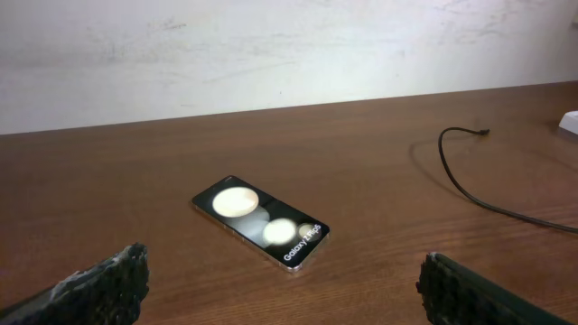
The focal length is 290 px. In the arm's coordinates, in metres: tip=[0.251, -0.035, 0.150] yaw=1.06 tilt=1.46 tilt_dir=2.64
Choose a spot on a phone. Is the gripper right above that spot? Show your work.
Phone: pixel (285, 234)
Spot straight below the gripper: below the picture
Gap right in the picture ≈ -0.009 m
Gap up in the picture ≈ 0.167 m
Picture right, in the arm's axes = (cos(yaw), sin(yaw)) = (cos(1.06), sin(1.06)) = (0.489, 0.872)
Picture up, in the arm's axes = (-sin(yaw), cos(yaw)) = (-0.872, 0.489)
Move = gap right × picture right + gap up × picture up = -0.009 × (0.489, 0.872) + 0.167 × (-0.872, 0.489) = (-0.150, 0.074) m
New position = tip + move = (0.251, -0.035) + (-0.150, 0.074) = (0.101, 0.039) m
Distance to move = √((-0.150)² + 0.074²) = 0.167 m
Lined up (within 0.02 m)? 0.167 ≥ 0.02, so no
